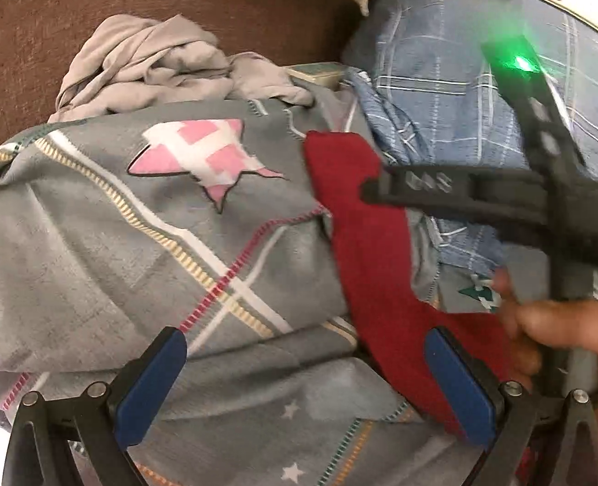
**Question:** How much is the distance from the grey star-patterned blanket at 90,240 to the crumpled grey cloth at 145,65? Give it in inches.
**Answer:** 7.2

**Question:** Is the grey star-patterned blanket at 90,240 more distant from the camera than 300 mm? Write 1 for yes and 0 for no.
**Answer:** 0

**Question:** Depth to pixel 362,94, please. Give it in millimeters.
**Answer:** 306

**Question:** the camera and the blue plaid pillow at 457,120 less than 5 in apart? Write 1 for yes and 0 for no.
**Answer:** 0

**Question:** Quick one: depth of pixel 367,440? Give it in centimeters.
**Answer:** 16.0

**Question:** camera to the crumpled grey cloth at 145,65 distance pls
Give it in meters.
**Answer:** 0.195

